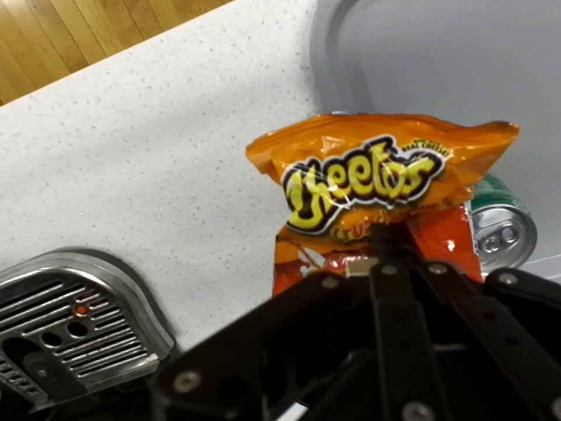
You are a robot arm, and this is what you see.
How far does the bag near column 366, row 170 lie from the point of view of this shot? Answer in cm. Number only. 14.9
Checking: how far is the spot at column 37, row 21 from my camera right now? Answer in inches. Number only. 46.3
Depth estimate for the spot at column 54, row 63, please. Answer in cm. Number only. 123.0
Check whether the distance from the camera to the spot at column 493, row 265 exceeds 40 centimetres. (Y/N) N
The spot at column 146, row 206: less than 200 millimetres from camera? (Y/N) N
